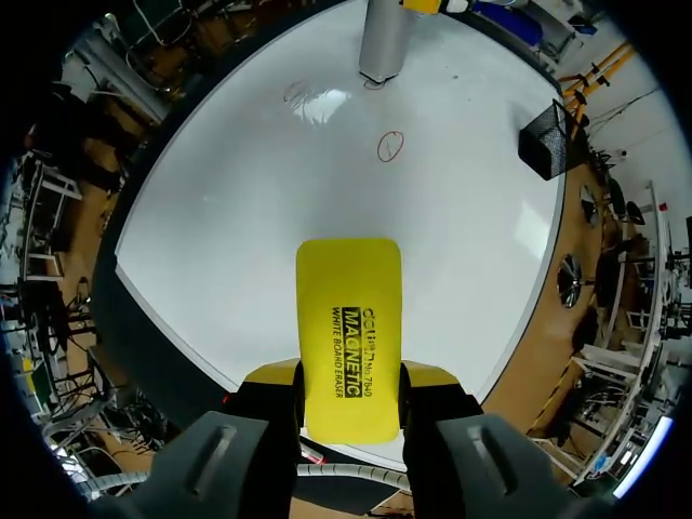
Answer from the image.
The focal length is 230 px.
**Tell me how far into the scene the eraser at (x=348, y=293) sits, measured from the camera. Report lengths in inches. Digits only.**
3.8

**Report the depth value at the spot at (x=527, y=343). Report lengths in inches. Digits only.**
9.3

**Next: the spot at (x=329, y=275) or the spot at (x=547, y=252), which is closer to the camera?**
spot at (x=329, y=275)

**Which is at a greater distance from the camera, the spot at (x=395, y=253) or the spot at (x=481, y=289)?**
spot at (x=481, y=289)

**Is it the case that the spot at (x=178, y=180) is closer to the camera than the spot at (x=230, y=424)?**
no

